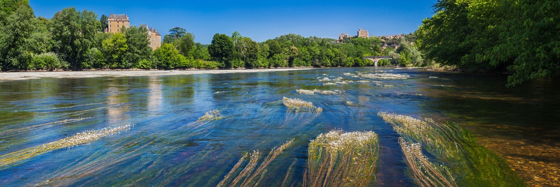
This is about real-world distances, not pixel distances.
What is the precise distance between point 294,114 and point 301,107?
7.48ft

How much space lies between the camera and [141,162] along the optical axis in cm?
752

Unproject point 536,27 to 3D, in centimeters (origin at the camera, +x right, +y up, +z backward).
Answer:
(908, 233, -1138)

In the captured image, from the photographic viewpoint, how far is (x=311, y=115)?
46.7 feet

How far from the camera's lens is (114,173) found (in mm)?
6797

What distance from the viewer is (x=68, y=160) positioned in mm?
7559

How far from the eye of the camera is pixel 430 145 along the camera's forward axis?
8898 mm

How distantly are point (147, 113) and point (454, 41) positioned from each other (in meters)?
48.4

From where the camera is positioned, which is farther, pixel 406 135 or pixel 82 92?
pixel 82 92

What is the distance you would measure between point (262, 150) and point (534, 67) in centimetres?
1138

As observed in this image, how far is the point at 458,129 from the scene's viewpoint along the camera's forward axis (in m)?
10.9

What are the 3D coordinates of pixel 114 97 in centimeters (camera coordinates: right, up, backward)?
(-1135, -26, -2203)

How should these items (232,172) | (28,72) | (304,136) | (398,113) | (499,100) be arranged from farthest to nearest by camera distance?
(28,72) → (499,100) → (398,113) → (304,136) → (232,172)

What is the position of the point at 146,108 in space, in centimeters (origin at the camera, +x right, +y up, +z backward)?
(-686, -77, -1652)

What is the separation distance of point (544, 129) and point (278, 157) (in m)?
9.22

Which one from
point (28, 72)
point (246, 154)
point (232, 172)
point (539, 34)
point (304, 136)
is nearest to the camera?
point (232, 172)

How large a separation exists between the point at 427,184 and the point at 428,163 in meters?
1.33

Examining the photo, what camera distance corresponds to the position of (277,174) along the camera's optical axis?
22.1 feet

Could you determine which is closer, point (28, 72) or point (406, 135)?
point (406, 135)

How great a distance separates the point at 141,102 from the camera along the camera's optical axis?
18.9m

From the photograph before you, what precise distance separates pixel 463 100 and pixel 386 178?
1574 cm

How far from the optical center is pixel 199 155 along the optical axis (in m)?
8.08

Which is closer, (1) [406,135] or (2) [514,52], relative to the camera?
(1) [406,135]
